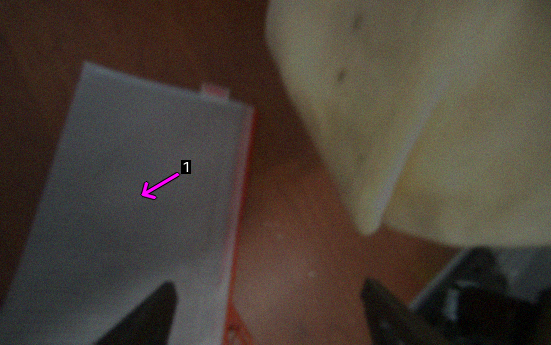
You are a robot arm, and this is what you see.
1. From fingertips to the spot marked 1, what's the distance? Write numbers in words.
one hundred fifty-eight millimetres
